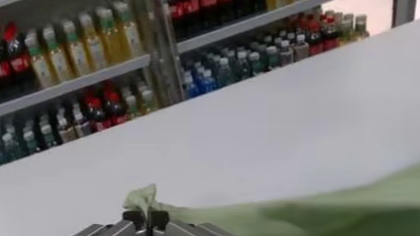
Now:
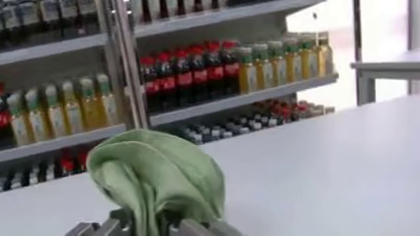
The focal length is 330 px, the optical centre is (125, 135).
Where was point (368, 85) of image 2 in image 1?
out of view
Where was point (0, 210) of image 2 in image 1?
[75, 163]
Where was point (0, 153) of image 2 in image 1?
[26, 98]
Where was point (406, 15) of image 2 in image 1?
out of view
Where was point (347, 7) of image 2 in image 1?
out of view
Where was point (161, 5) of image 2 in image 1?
out of view
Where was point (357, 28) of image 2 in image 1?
out of view
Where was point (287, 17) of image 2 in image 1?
out of view
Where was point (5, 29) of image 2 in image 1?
out of view
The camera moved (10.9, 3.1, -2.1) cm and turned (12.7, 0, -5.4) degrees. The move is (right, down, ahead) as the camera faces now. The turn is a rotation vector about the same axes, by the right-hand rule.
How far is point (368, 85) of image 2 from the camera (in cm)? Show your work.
Same point in image 1: out of view, so can't triangulate
Depth ≈ 127.6 cm
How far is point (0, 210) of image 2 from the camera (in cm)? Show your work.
Same point in image 1: (75, 163)
Lens distortion: small
With the camera's turn undone = (75, 163) rotated by (-12.7, 0, 5.4) degrees = (67, 234)
Disparity in x = 67 - 0 = 67 px
Pixels from centre = 67 - 125 = -58 px
Depth = (focal length · move right - pixels from centre · move ahead) / disparity = (330 · 10.9 - (-58) · (-2.1)) / 67 = (3597 - 121.8) / 67 = 3475.2 / 67 = 51.9 cm
